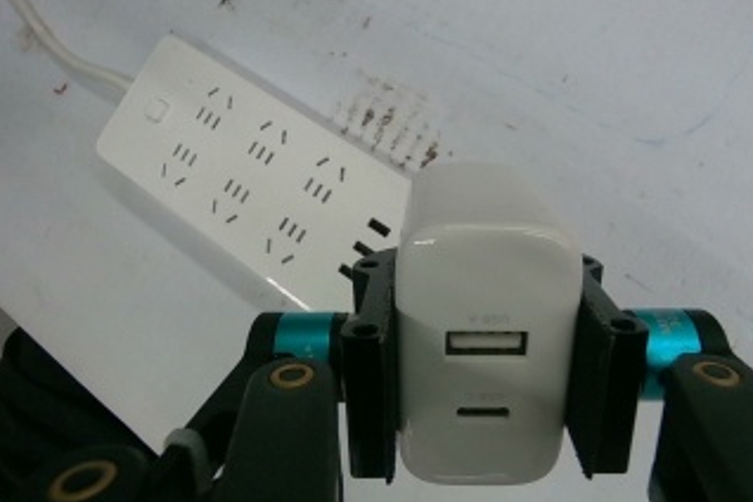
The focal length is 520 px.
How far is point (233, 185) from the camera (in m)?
0.285
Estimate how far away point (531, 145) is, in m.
0.279
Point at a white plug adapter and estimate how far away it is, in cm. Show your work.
Position in the image: (491, 261)
Edge pixels: (398, 325), (574, 325)
Size in pixels = 574 − 398 = 176 px
True size ≈ 3.0 cm
Distance from the camera = focal length × true size / size in pixels = 520 × 3.0 / 176 = 8.9 cm
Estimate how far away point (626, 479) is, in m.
0.250
